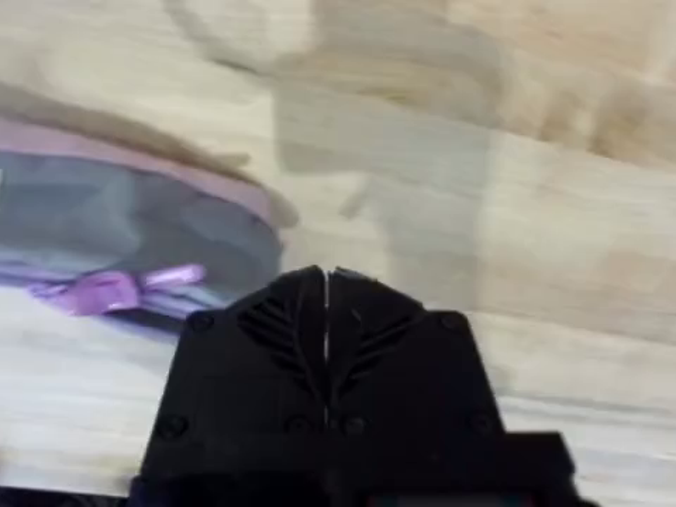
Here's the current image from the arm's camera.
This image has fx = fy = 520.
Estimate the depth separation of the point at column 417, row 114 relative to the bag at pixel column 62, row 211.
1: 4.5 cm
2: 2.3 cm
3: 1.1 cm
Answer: 1: 4.5 cm
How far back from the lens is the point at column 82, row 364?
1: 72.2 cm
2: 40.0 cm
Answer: 2: 40.0 cm
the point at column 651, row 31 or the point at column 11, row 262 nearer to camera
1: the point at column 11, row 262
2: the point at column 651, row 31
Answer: 1: the point at column 11, row 262
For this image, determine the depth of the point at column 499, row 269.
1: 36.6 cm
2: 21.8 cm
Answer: 1: 36.6 cm
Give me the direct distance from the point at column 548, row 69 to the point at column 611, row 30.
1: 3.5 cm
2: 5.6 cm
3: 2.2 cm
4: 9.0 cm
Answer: 1: 3.5 cm
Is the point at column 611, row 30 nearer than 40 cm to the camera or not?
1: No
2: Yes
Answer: 2: Yes
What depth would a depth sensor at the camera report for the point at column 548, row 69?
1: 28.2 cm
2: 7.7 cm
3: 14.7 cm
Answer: 1: 28.2 cm
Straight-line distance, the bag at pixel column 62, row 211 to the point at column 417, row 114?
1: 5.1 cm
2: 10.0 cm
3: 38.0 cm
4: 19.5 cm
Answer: 4: 19.5 cm
